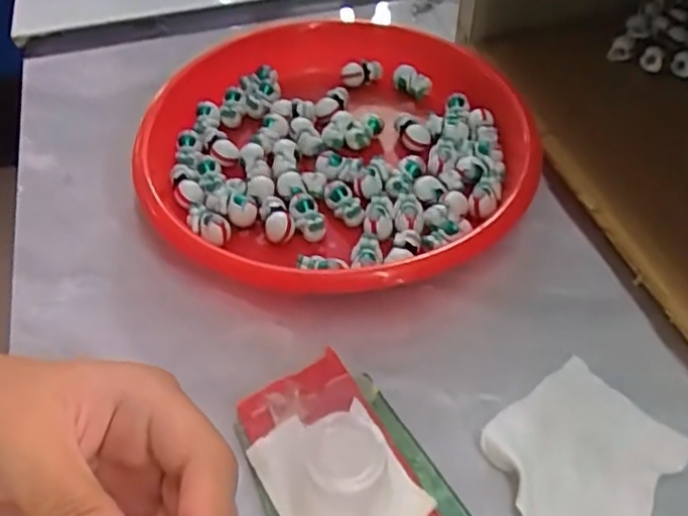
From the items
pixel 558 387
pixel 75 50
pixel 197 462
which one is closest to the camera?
pixel 197 462

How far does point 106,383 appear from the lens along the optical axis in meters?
0.199

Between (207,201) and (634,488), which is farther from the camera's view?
(207,201)

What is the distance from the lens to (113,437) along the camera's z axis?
0.655ft

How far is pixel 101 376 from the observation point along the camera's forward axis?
0.202m

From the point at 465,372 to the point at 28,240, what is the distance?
219 mm

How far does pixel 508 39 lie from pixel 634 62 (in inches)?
3.03

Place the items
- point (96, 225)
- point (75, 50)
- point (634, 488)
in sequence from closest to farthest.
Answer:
1. point (634, 488)
2. point (96, 225)
3. point (75, 50)

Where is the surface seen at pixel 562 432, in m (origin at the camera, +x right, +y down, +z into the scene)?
(0.084, 0.067, 0.247)

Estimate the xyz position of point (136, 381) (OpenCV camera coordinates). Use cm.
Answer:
(-6.5, 3.8, 20.0)

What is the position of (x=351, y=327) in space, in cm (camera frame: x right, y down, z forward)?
(0.3, 3.0, 28.4)

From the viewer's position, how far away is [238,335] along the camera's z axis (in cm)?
28.1

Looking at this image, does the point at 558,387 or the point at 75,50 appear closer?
the point at 558,387

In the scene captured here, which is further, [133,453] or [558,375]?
[558,375]

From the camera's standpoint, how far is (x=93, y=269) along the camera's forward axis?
1.000 ft

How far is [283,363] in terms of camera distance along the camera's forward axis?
26.9 centimetres

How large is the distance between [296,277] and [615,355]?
0.464 feet

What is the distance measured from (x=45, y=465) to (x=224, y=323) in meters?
0.114

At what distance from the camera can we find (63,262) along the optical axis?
0.308 meters

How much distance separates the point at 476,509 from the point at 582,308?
0.109 m

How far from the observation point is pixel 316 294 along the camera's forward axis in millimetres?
273

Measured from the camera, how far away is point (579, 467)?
0.786 feet

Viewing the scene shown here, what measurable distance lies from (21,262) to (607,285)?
10.85 inches
